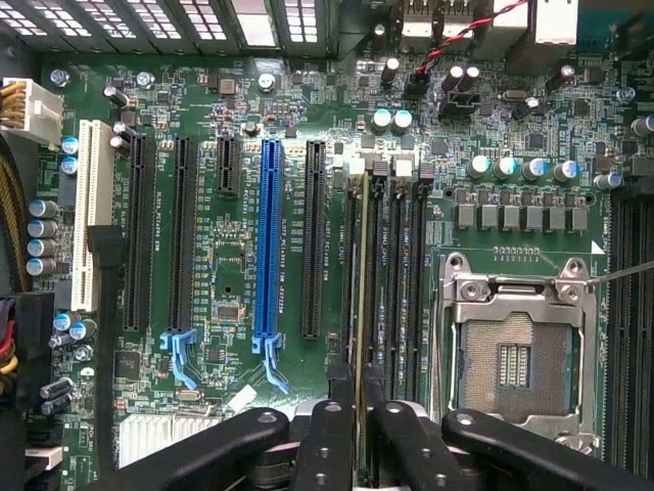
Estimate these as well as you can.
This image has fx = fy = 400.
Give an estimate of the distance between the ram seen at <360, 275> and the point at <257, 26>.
About 11.7 centimetres, straight-line.
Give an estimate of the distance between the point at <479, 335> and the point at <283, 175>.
About 11.8 centimetres, straight-line.
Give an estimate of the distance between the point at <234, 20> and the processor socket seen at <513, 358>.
About 19.3 centimetres, straight-line.
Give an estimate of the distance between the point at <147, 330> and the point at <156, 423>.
About 4.2 centimetres, straight-line.
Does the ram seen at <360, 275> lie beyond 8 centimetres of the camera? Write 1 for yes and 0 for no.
1
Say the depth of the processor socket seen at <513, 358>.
Roughly 18.6 centimetres.
